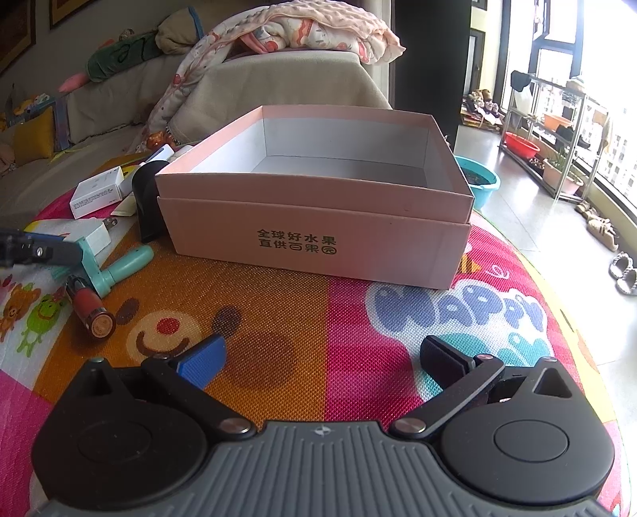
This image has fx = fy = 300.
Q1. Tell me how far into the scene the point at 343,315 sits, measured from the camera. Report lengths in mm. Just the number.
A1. 169

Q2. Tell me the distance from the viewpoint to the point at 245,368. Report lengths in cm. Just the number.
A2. 14

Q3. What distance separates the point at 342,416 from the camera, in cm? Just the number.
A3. 13

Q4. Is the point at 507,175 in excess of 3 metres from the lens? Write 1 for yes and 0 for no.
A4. 0

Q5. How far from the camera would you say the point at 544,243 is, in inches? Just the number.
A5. 45

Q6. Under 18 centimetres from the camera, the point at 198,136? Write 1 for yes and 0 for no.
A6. 0

